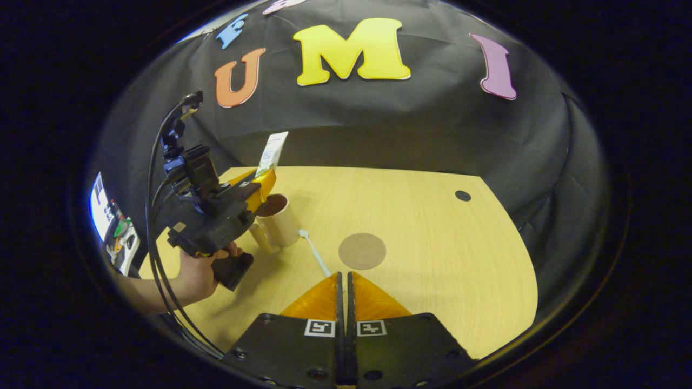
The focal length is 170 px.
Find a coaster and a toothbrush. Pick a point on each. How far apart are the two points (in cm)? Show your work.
Coaster: at (361, 250), depth ≈ 32.5 cm
Toothbrush: at (315, 254), depth ≈ 32.3 cm
Offset in the image plane ≈ 9.1 cm
Depth offset = 32.5 − 32.3 = 0.2 cm
Distance = √(offset in the image plane² + depth offset²) = √(9.1² + 0.2²) = 9.1 cm
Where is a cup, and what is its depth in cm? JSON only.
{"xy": [276, 219], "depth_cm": 28.8}
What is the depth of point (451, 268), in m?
0.26
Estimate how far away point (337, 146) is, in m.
0.56
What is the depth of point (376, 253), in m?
0.32
